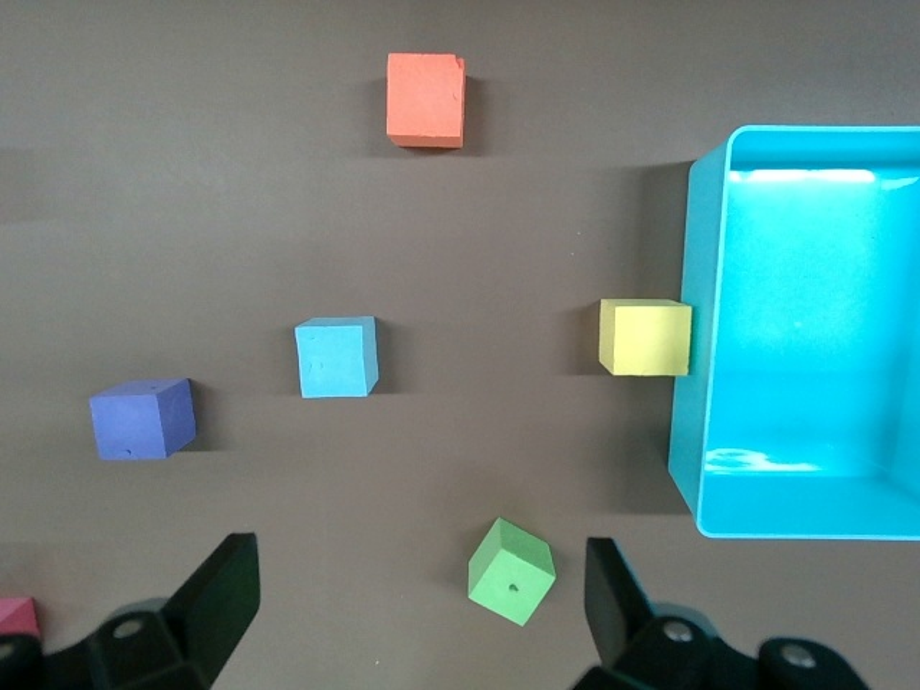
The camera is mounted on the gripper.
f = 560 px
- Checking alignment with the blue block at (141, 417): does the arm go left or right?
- left
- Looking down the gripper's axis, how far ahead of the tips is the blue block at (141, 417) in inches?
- 12.9 inches
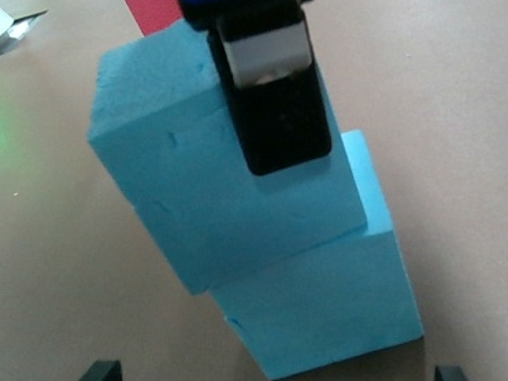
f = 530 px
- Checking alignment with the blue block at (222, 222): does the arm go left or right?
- left
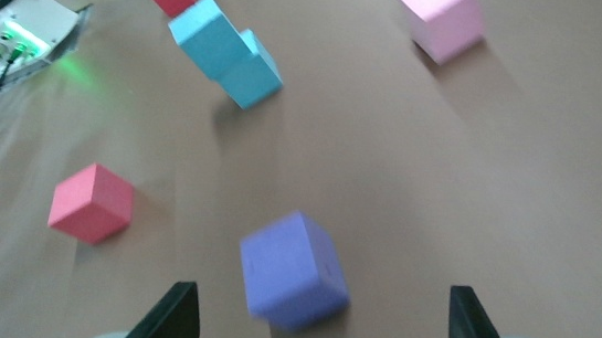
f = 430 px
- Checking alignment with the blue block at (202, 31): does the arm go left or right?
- left
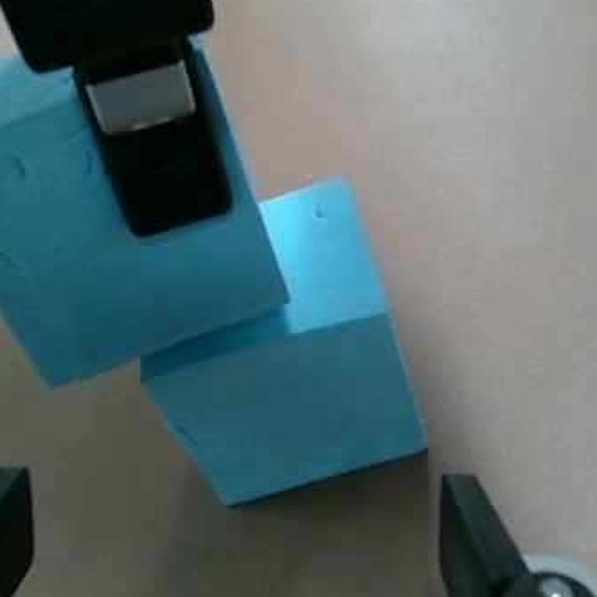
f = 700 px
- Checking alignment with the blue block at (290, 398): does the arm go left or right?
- right
